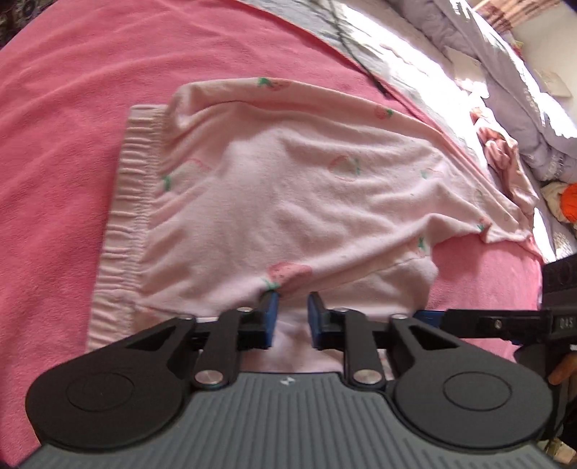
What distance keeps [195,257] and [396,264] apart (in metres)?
0.152

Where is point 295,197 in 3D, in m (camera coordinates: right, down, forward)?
(0.004, -0.025, 0.185)

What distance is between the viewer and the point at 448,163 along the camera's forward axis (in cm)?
31.8

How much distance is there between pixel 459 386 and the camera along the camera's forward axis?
0.049 m

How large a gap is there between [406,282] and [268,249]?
121 mm

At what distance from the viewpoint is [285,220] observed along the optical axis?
17.5cm

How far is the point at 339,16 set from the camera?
0.356m

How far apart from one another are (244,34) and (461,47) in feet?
2.448

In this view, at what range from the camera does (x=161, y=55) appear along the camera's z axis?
7.00 inches

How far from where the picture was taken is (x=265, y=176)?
172mm

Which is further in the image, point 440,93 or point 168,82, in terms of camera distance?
point 440,93

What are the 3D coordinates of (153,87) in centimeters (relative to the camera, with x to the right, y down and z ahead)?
(-10.6, -11.5, 16.7)

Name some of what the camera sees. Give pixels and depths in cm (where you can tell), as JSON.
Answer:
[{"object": "pink strawberry trousers", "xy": [288, 195], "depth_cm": 18.3}, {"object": "bed", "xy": [65, 108]}]

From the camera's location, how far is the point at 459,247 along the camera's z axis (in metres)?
0.276

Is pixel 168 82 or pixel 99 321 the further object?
pixel 168 82

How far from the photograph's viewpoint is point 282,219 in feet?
0.573

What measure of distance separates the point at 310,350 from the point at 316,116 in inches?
7.16

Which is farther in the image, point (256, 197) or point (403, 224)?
point (403, 224)
